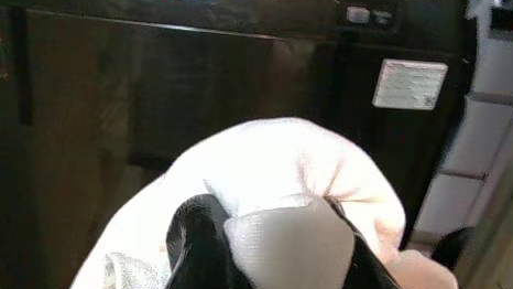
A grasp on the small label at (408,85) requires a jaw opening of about 5.5cm.
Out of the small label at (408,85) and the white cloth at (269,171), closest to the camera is the white cloth.
